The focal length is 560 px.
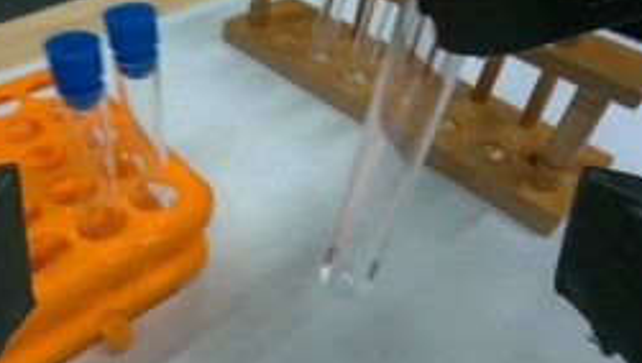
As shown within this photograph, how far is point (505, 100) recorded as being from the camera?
0.370 metres

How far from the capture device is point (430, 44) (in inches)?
3.83

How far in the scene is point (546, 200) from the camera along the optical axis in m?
0.285

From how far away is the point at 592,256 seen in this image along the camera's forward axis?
3.43 inches

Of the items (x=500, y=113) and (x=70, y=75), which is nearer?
(x=70, y=75)

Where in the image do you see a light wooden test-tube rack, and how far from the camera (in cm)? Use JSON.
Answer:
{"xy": [469, 103], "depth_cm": 33.7}

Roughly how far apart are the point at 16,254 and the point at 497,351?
0.205 meters

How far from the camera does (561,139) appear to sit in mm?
273

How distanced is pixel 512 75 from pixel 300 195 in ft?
0.632

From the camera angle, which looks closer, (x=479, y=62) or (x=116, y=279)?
(x=116, y=279)

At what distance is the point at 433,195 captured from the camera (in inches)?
11.75

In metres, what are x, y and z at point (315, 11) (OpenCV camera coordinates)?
(-0.005, -0.122, 0.398)

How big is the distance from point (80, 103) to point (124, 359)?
4.14 inches

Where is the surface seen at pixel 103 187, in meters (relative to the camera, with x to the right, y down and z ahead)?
(-0.074, 0.002, 0.182)

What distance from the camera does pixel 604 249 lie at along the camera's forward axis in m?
0.085

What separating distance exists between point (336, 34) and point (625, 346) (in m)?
0.301

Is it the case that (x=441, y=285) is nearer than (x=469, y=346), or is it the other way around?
(x=469, y=346)

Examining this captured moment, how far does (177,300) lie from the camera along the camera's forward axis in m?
0.229
